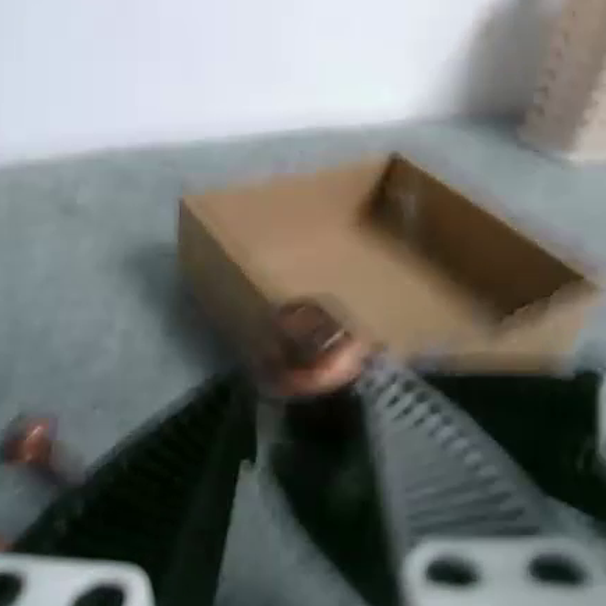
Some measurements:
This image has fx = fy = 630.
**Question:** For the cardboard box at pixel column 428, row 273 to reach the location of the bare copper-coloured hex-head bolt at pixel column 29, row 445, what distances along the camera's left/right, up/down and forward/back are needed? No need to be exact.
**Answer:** Left 190mm, down 72mm and back 135mm.

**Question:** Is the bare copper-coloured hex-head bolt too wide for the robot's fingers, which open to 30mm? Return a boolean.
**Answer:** False

